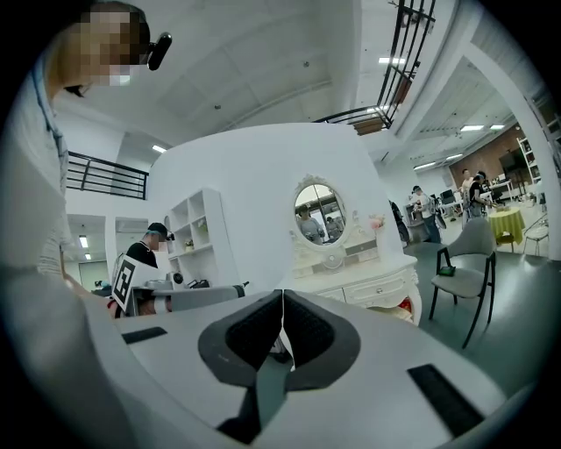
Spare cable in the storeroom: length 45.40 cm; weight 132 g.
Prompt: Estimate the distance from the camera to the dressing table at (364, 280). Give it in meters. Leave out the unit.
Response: 0.659

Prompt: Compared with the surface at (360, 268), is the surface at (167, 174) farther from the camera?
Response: yep

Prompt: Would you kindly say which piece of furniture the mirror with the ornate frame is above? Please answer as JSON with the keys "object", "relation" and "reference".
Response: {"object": "mirror", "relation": "above", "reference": "white dressing table"}

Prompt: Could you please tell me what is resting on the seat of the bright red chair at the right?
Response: The chair is grey, not red; a small green and dark object is on it.

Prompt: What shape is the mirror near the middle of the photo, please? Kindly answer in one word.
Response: Oval

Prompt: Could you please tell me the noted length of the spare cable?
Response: The spare cable's noted length is 45.40 cm.

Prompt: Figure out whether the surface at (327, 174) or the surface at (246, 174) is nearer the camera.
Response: surface at (327, 174)

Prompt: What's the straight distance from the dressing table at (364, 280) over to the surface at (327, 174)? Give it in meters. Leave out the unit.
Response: 0.933

